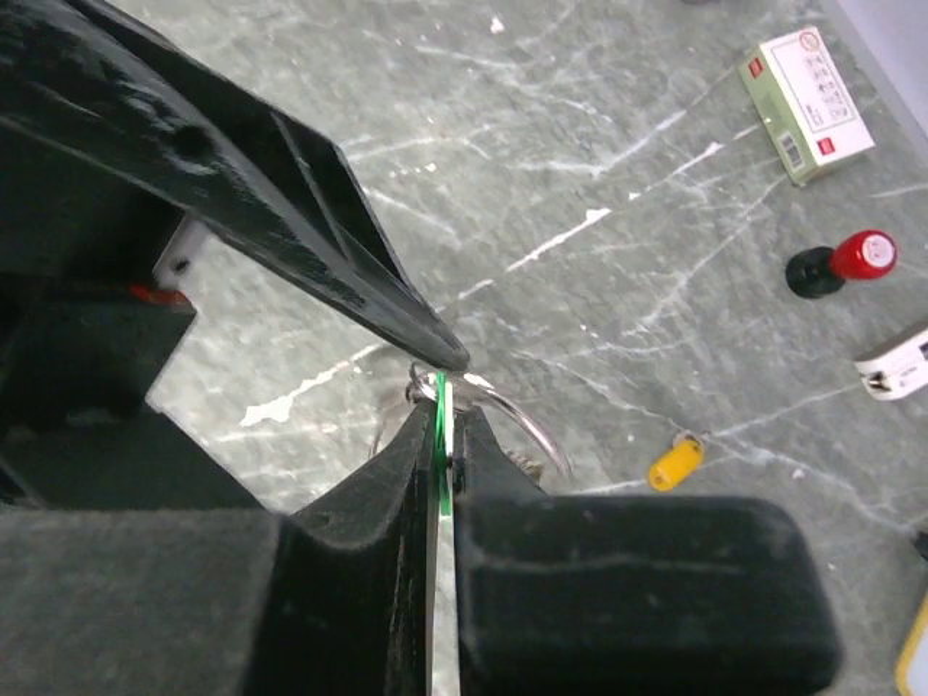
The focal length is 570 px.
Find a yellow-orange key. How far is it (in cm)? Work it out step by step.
Pixel: (688, 453)
Edges: (653, 486), (699, 440)
Size in the image = sqrt((699 - 653)**2 + (486 - 440)**2) = 65 px
Actual size ~ 5.1 cm
Depth = focal length * actual size / size in the image = 570 * 5.1 / 65 = 44.7 cm
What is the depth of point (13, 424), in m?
0.144
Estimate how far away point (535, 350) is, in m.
0.442
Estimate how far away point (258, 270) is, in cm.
42.8
